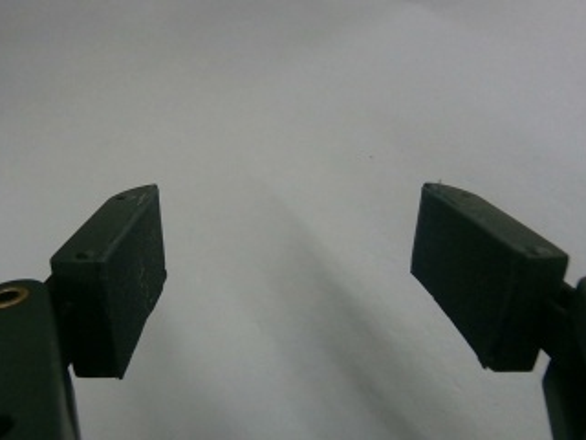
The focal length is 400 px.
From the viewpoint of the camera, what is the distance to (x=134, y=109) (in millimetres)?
207

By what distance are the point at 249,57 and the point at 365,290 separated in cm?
14.5

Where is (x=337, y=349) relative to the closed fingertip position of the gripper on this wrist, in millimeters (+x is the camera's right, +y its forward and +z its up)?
(16, 27, -38)

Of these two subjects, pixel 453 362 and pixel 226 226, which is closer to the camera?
pixel 453 362

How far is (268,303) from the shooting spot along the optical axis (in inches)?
5.87

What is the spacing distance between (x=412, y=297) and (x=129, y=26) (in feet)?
0.764

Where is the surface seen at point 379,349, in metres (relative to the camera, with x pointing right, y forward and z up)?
(0.029, 0.138, -0.044)

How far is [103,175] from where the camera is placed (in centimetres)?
18.6

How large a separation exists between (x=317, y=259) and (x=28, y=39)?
0.246 meters

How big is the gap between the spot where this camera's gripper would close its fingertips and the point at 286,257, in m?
0.046

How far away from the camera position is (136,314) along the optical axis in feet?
0.266

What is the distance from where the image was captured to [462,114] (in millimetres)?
188

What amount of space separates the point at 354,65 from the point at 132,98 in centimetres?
12.0

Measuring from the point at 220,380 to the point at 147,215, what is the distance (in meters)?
0.074

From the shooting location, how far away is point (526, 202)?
0.535 ft

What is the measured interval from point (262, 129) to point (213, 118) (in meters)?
0.027

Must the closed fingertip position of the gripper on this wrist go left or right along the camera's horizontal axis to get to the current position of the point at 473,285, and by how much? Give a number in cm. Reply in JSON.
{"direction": "right", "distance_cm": 3.8}

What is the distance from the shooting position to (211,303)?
151mm

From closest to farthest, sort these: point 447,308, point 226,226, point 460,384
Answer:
point 447,308 → point 460,384 → point 226,226

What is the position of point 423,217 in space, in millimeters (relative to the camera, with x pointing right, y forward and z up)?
(33, 103, 1)

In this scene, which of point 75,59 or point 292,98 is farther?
point 75,59

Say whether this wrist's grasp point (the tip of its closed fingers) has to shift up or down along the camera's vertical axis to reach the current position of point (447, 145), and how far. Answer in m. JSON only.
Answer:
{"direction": "up", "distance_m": 0.039}

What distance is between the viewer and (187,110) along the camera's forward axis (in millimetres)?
203

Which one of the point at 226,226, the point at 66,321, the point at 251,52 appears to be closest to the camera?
the point at 66,321

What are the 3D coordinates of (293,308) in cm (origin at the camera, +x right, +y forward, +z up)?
(0.0, 14.7, -3.3)

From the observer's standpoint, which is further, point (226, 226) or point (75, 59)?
point (75, 59)

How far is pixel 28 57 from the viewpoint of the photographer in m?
0.238
